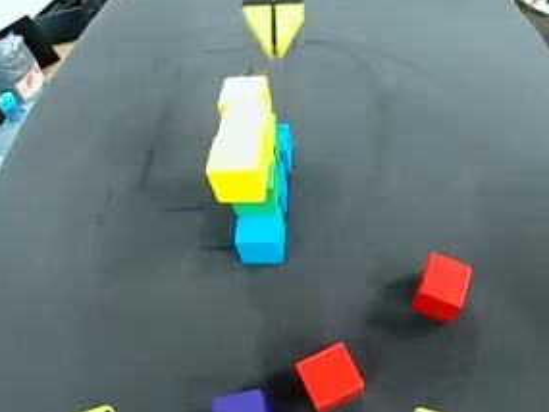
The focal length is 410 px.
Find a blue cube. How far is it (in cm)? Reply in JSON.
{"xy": [262, 230], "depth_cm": 27.2}
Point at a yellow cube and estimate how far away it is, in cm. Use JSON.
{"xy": [249, 93], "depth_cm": 25.4}
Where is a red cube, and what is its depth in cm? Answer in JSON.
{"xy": [445, 276], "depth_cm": 23.9}
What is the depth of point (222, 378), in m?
0.262
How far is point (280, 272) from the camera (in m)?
0.291
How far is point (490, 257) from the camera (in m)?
0.270
